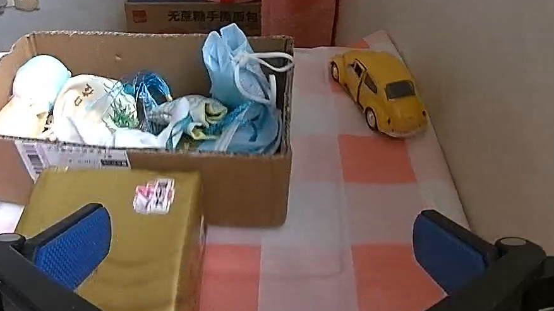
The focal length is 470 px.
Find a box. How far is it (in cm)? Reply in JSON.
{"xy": [150, 161], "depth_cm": 25.7}
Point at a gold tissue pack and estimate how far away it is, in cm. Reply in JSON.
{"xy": [128, 236], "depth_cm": 21.1}
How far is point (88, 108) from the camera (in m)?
0.33
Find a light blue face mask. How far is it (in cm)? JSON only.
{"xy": [239, 64], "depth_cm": 30.3}
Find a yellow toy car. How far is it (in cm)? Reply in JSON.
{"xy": [380, 102], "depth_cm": 36.7}
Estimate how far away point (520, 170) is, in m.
0.24
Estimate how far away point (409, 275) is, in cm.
26.0
